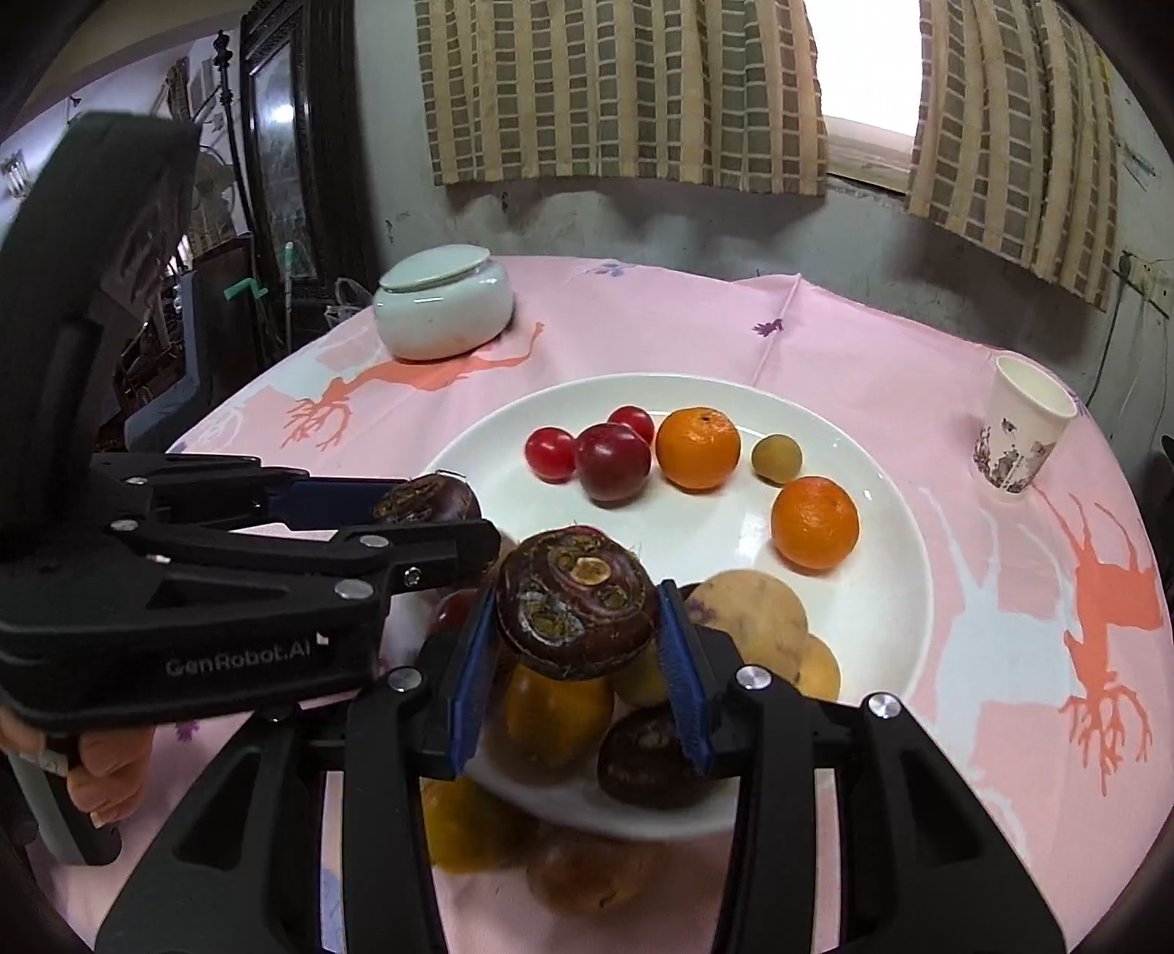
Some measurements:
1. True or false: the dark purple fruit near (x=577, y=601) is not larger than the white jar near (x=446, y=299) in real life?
true
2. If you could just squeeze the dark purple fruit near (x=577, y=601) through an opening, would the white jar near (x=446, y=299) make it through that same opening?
no
